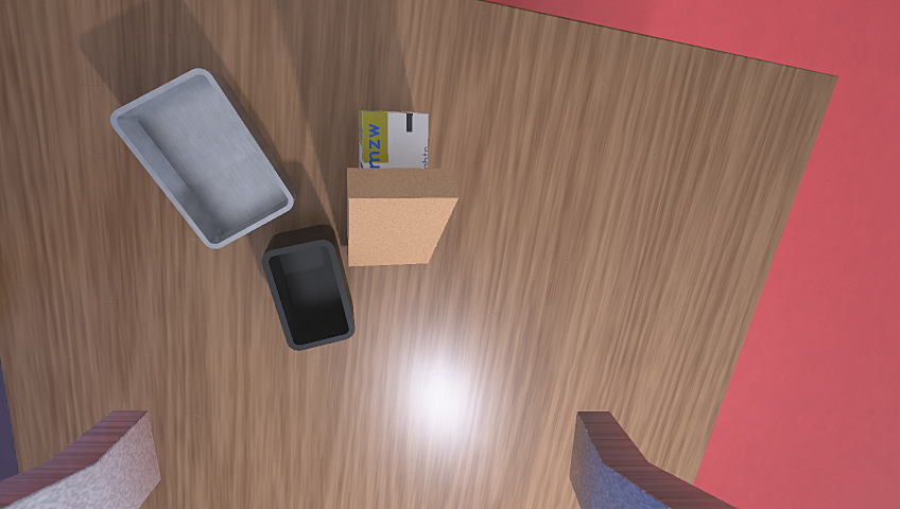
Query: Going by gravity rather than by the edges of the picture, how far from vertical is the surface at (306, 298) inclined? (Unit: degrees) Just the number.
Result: 90
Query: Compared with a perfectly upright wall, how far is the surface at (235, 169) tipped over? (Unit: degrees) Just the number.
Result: 90
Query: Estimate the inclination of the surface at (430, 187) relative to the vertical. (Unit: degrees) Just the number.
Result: 51
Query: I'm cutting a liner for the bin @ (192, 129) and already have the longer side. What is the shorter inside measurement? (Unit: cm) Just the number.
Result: 7.7
